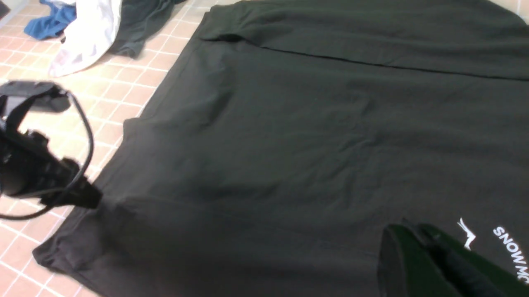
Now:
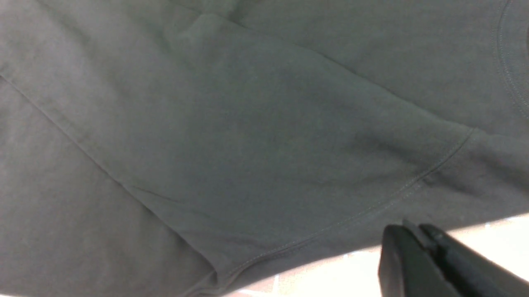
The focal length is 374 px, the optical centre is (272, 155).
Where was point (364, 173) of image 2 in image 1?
out of view
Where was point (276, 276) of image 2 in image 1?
out of view
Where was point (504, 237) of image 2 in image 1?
out of view
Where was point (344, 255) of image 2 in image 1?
out of view
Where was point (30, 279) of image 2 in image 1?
out of view
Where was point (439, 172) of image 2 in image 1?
out of view
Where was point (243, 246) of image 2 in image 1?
out of view
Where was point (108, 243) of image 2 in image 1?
out of view
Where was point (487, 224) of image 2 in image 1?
out of view
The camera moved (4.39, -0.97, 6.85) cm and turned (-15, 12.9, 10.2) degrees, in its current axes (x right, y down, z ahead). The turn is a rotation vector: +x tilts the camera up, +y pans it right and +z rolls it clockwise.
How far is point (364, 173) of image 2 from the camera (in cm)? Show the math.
Same point in image 1: out of view, so can't triangulate
Depth by eye ≈ 28.6 cm
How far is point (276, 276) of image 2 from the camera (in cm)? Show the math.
Same point in image 1: out of view, so can't triangulate
Depth by eye ≈ 27.6 cm
